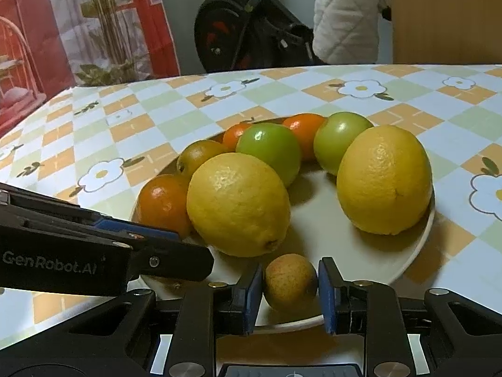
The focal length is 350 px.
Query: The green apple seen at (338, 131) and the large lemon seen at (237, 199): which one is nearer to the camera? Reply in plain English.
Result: The large lemon is in front.
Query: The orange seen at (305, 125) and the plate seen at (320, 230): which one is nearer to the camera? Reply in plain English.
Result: The plate is in front.
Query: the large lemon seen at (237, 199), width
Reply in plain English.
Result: I'd say 0.057 m.
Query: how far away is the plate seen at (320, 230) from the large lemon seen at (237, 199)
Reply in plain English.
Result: About 0.065 m, straight-line.
